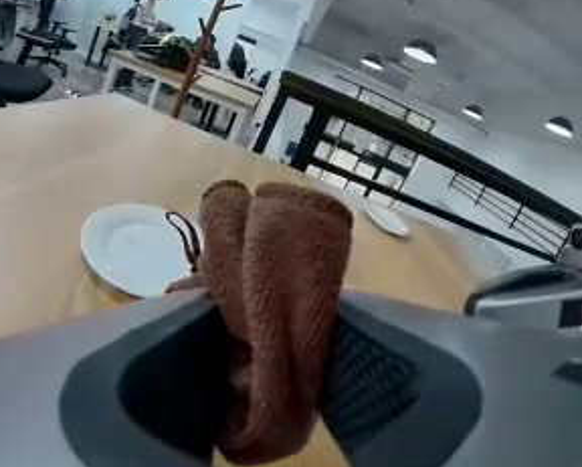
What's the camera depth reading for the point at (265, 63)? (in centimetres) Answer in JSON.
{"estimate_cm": 457.2}
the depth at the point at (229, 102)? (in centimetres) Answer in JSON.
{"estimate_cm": 160.2}
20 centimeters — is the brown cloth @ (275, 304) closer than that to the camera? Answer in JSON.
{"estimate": true}
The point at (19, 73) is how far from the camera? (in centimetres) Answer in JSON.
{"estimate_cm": 104.0}
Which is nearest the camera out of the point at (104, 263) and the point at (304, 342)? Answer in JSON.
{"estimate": "point at (304, 342)"}
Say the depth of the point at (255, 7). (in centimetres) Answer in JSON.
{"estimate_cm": 402.2}
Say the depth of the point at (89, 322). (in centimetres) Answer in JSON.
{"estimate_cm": 8.1}
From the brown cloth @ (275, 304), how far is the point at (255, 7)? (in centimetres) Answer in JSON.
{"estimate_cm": 540.3}
